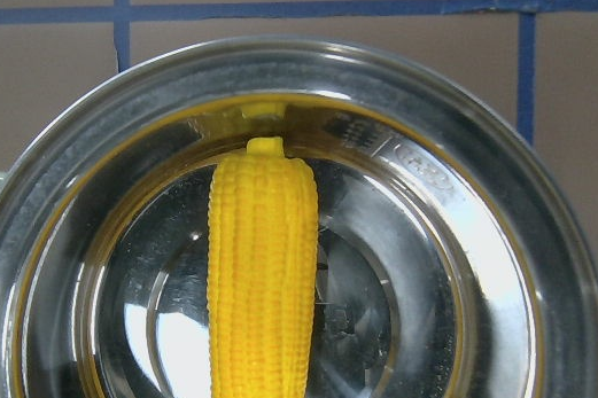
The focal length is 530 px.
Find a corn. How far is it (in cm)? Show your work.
Location: (263, 201)
Endpoints: (210, 330), (310, 332)
Apparent span = sqrt((310 - 210)**2 + (332 - 330)**2) = 100 px
Physical span ~ 4.4 cm
Distance from the camera = focal length * physical span / apparent span = 530 * 4.4 / 100 = 23.3 cm
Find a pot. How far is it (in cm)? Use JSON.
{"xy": [463, 312], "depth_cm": 24.1}
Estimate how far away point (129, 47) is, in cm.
31.9
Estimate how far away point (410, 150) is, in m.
0.21
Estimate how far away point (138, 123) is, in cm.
20.1
